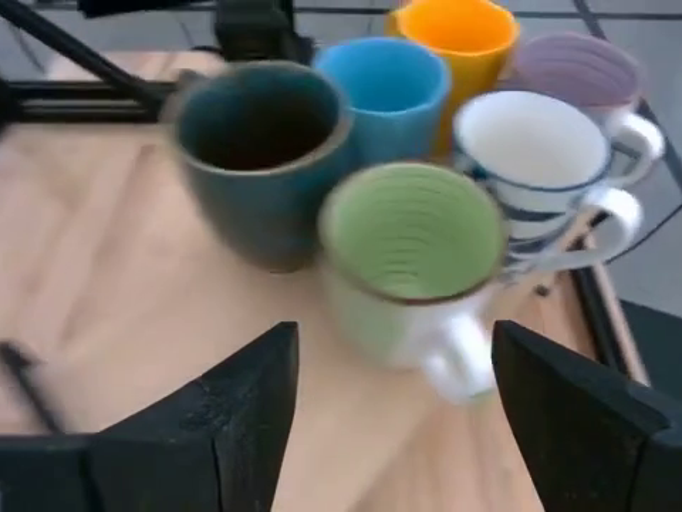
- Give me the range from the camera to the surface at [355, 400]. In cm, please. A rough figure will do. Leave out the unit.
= 27
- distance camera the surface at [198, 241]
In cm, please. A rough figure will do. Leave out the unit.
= 53
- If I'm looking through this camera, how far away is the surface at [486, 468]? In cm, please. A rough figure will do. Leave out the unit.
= 38
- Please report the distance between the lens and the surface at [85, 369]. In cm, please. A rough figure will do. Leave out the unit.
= 28
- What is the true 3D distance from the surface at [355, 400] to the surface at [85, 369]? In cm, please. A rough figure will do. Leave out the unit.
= 16
